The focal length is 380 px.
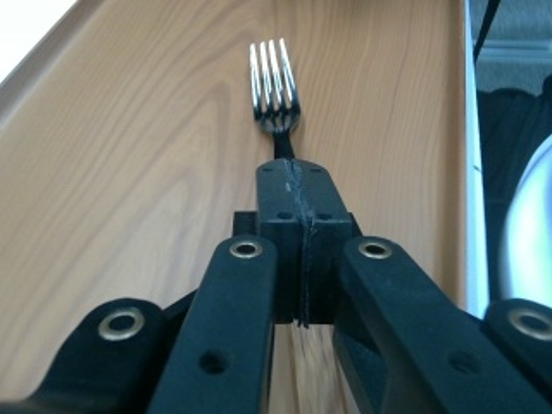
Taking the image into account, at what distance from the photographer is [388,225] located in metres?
0.15

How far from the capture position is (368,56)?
21.2 centimetres

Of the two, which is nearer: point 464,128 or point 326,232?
point 326,232

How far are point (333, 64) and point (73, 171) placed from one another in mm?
153

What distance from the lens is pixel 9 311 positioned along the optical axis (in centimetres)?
15.4

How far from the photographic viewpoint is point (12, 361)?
0.14 m

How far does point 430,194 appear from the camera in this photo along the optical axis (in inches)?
6.31

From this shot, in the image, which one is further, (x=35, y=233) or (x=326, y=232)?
(x=35, y=233)

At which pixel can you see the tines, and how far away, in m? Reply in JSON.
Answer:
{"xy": [273, 73], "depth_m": 0.209}

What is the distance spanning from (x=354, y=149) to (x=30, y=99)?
206mm

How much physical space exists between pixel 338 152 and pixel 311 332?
0.09 metres

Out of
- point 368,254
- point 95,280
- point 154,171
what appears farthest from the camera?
point 154,171

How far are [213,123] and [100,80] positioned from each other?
3.65 inches

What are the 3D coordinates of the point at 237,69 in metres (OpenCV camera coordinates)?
(-0.023, -0.081, 0.220)

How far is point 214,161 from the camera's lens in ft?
0.60

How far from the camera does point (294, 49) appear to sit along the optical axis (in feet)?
0.73

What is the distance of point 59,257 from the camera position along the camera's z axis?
0.17 metres

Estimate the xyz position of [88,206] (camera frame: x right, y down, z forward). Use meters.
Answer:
(-0.091, 0.000, 0.179)
